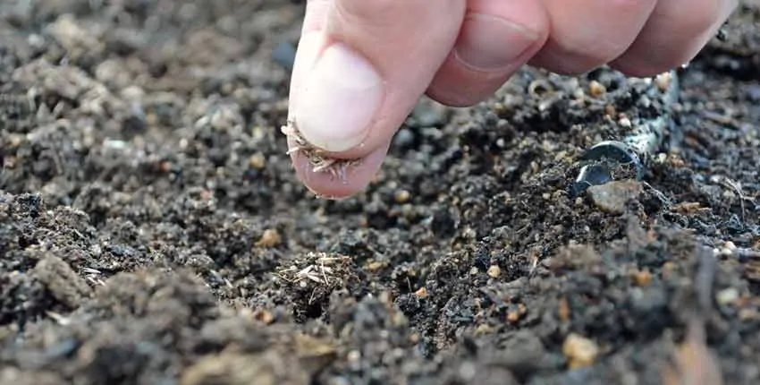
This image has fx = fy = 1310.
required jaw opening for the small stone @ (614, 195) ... 0.7 centimetres
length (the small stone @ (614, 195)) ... 1.2 centimetres
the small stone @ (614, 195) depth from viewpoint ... 30.0 centimetres
